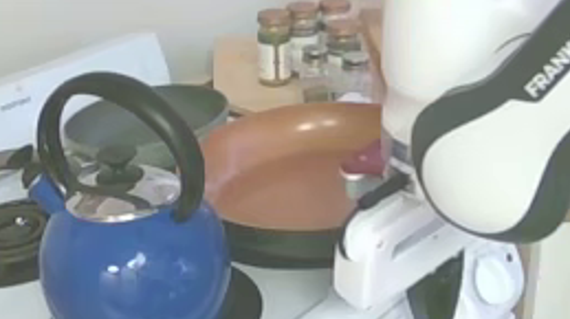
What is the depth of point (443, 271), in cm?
70.3
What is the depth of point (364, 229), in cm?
62.2
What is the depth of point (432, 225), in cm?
65.9
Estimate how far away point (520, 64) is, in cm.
44.7
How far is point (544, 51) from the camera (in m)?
0.435
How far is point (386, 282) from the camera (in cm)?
64.5
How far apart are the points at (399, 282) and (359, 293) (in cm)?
3.8
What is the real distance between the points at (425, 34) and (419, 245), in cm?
17.7
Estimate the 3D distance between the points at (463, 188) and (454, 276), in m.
0.260
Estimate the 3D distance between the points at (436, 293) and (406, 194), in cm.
12.1
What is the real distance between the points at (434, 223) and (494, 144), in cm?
20.7
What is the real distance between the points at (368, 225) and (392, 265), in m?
0.043
